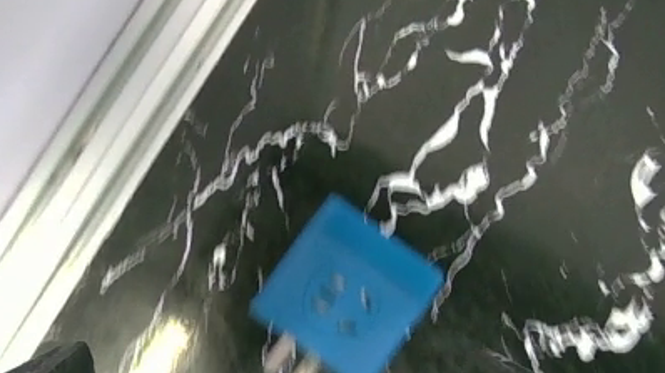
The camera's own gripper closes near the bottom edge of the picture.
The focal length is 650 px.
From where the picture was taken, the blue cube adapter seen at (348,291) is about 26.6 centimetres away.
Relative to the gripper, the blue cube adapter seen at (348,291) is on the right.
